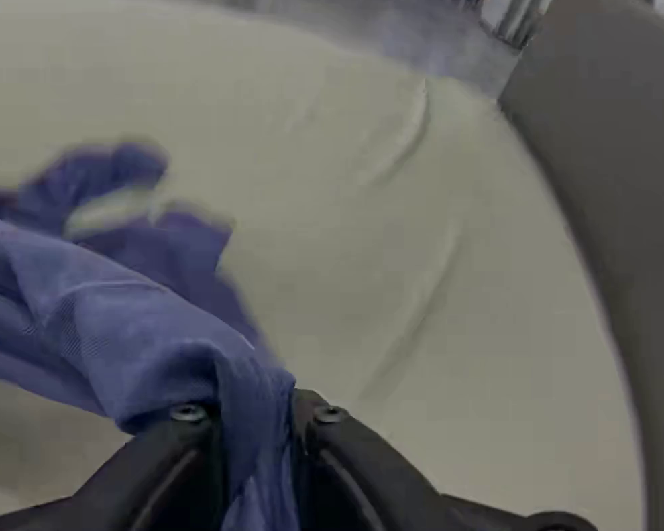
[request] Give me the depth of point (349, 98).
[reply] approx. 71.2 cm
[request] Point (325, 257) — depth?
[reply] approx. 44.4 cm
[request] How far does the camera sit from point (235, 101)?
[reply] approx. 58.1 cm
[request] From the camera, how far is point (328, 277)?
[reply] approx. 42.8 cm
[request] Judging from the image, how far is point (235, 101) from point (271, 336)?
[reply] approx. 41.9 cm
